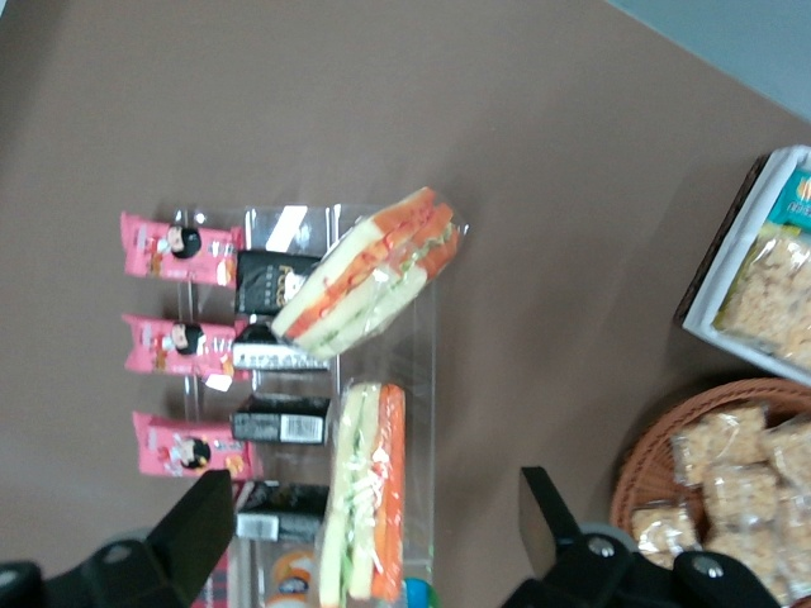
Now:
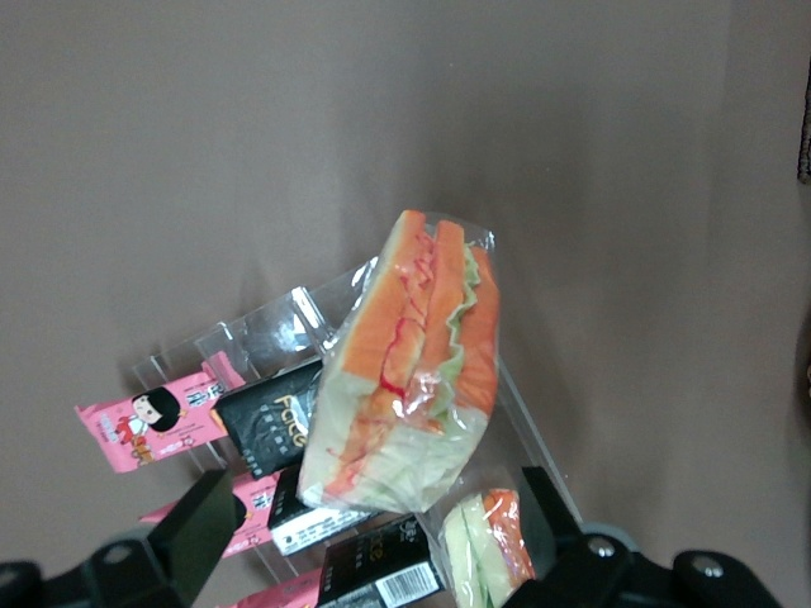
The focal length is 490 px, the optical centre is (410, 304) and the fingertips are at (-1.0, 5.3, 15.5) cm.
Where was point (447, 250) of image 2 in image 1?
[439, 217]
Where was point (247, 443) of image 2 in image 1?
[246, 285]
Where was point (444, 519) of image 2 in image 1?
[350, 386]
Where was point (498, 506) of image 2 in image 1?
[389, 396]
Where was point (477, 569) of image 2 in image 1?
[358, 421]
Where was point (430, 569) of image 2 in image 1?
[321, 424]
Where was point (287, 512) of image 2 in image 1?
[251, 339]
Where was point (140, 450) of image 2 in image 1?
[154, 263]
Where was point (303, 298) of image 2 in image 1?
[329, 212]
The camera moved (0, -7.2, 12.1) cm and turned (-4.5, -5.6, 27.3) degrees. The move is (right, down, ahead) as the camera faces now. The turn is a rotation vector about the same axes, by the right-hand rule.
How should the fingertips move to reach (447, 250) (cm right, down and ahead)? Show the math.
Same point in image 1: (439, 217)
Lens distortion: small
With the camera's turn undone = (439, 217) rotated by (4.5, 5.6, -27.3) degrees = (433, 162)
Parallax in y = 162 − 250 = -88 px
Pixels from centre = 162 − 304 = -142 px
Depth = (focal length × move down − pixels from centre × move ahead) / parallax = (490 × (-7.2) − (-142) × 12.1) / (-88) = (-3528 − (-1718.2)) / (-88) = -1809.8 / (-88) = 20.6 cm
Right of the camera = (x − centre x) × depth / focal length = (447 − 410) × 20.6 / 490 = 1.6 cm
Down from the camera = (y − centre y) × depth / focal length = (250 − 304) × 20.6 / 490 = -2.3 cm
Offset = (right, down, depth) − fingertips = (1.6, -2.3, 20.6) − (-1.0, 5.3, 15.5) = (2.6, -7.6, 5.1) cm
If I closed now, would that point be between the fingertips? no
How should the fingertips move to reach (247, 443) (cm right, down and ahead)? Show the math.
Same point in image 1: (246, 285)
Lens distortion: small
With the camera's turn undone = (246, 285) rotated by (4.5, 5.6, -27.3) degrees = (296, 313)
Parallax in y = 313 − 443 = -130 px
Pixels from centre = 313 − 304 = 9 px
Depth = (focal length × move down − pixels from centre × move ahead) / parallax = (490 × (-7.2) − 9 × 12.1) / (-130) = (-3528 − 108.9) / (-130) = -3636.9 / (-130) = 28.0 cm
Right of the camera = (x − centre x) × depth / focal length = (247 − 410) × 28.0 / 490 = -9.3 cm
Down from the camera = (y − centre y) × depth / focal length = (443 − 304) × 28.0 / 490 = 7.9 cm
Offset = (right, down, depth) − fingertips = (-9.3, 7.9, 28.0) − (-1.0, 5.3, 15.5) = (-8.3, 2.6, 12.5) cm
If I closed now, would that point be between the fingertips? no
